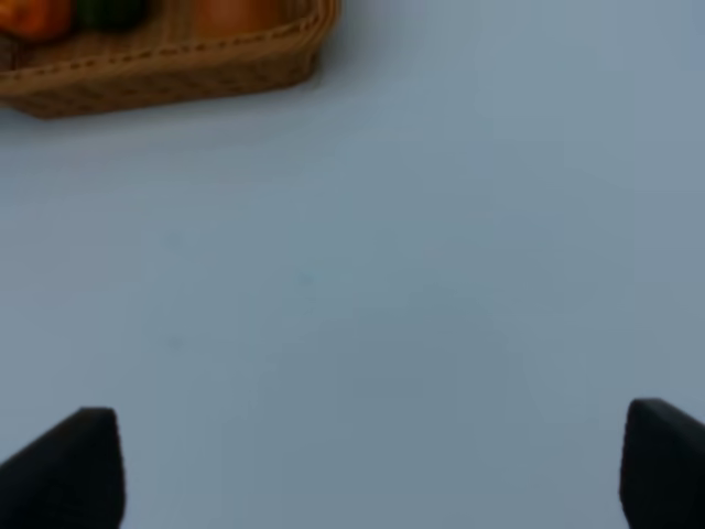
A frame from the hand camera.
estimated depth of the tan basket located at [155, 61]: 437 millimetres
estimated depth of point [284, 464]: 371 millimetres
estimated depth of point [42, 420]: 401 millimetres
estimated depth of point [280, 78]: 483 millimetres
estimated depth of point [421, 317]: 400 millimetres
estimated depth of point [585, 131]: 445 millimetres
